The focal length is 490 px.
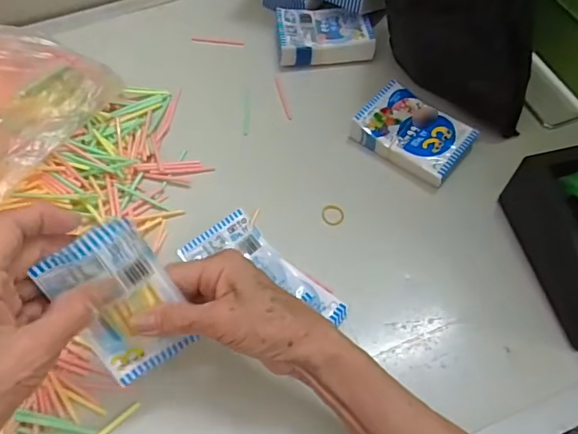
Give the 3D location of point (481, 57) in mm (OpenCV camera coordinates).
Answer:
(178, -148, 448)

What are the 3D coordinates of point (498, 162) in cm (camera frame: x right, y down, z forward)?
(20.5, -5.3, 47.3)

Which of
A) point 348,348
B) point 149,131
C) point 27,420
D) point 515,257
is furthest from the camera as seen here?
point 149,131

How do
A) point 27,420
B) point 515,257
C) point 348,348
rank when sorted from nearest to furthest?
point 348,348 < point 27,420 < point 515,257

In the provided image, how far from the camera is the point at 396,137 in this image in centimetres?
47.3

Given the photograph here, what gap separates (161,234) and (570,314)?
35.4 centimetres

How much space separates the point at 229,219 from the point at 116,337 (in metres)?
0.156

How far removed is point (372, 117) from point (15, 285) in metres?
0.340

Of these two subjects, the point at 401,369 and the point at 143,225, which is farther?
the point at 143,225

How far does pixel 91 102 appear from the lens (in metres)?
0.476

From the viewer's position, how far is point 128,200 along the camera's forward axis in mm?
473

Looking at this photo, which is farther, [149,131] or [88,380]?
[149,131]

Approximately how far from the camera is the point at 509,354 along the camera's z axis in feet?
1.276

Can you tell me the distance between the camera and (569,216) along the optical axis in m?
0.375

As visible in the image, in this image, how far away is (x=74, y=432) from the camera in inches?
14.61

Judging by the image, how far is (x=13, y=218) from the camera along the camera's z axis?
0.854ft

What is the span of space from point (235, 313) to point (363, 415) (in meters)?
0.101

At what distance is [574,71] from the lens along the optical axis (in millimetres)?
499

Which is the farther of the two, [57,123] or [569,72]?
[569,72]

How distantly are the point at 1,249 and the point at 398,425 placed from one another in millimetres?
243

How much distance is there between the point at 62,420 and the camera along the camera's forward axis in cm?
37.4

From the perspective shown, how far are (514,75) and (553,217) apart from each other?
145 mm

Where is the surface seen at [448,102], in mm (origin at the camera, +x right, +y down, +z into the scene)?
(168, -121, 512)
